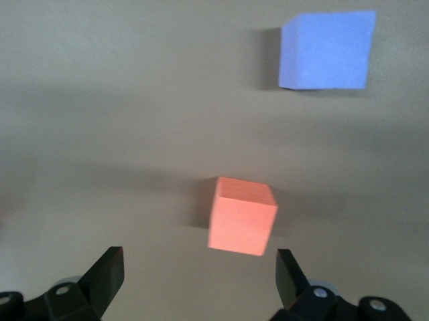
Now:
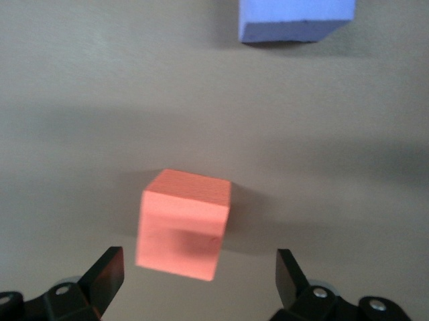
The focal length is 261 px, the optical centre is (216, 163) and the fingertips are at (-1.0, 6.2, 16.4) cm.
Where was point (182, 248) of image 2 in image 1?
[242, 235]
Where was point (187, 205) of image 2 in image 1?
[248, 205]
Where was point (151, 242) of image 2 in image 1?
[220, 231]
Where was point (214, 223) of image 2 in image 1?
[266, 218]
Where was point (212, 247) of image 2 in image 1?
[264, 233]
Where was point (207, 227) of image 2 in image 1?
[261, 220]
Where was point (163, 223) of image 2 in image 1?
[230, 218]
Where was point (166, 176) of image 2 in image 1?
[224, 183]
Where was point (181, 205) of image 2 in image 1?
[244, 206]
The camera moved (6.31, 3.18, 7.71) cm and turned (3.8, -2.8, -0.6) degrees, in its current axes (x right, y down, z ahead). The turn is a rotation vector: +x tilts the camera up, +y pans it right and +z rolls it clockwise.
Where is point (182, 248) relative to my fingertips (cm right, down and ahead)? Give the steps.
In image 1: (242, 235)
Lens distortion: small
With the camera's turn undone = (242, 235) rotated by (-3.8, 2.8, 0.6) degrees = (255, 255)
Parallax in x = 255 − 182 = 73 px
Pixels from centre = 255 − 216 = 39 px
Depth = (focal length × move right − pixels from centre × move ahead) / parallax = (261 × 6.31 − 39 × 7.71) / 73 = (1646.91 − 300.69) / 73 = 1346.22 / 73 = 18.4 cm
Right of the camera = (x − centre x) × depth / focal length = (182 − 216) × 18.4 / 261 = -2.4 cm
Down from the camera = (y − centre y) × depth / focal length = (248 − 163) × 18.4 / 261 = 6.0 cm
From the fingertips = (right, down, depth) − fingertips = (-2.4, 6.0, 18.4) − (-1.0, 6.2, 16.4) = (-1.4, -0.2, 2.0) cm
If I closed now, would that point be between the fingertips? no
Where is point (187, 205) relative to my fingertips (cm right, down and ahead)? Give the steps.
In image 1: (248, 205)
Lens distortion: small
With the camera's turn undone = (248, 205) rotated by (-3.8, 2.8, 0.6) degrees = (261, 224)
Parallax in x = 261 − 187 = 74 px
Pixels from centre = 261 − 216 = 45 px
Depth = (focal length × move right − pixels from centre × move ahead) / parallax = (261 × 6.31 − 45 × 7.71) / 74 = (1646.91 − 346.95) / 74 = 1299.96 / 74 = 17.6 cm
Right of the camera = (x − centre x) × depth / focal length = (187 − 216) × 17.6 / 261 = -2.0 cm
Down from the camera = (y − centre y) × depth / focal length = (205 − 163) × 17.6 / 261 = 2.8 cm
From the fingertips = (right, down, depth) − fingertips = (-2.0, 2.8, 17.6) − (-1.0, 6.2, 16.4) = (-1.0, -3.4, 1.2) cm
If I closed now, would that point be between the fingertips? no
